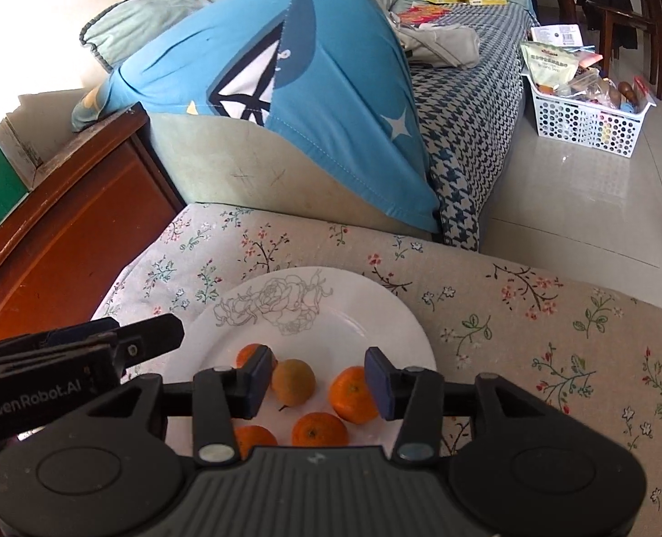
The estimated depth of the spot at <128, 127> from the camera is 31.8 centimeters.
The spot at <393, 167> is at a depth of 23.4 centimeters.
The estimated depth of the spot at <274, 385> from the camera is 19.7 centimeters.
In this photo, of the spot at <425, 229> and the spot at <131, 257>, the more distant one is the spot at <131, 257>.
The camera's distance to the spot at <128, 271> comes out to 36.7 centimeters.
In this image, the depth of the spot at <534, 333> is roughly 18.7 centimeters.
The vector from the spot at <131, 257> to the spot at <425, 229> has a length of 34.8 centimeters.
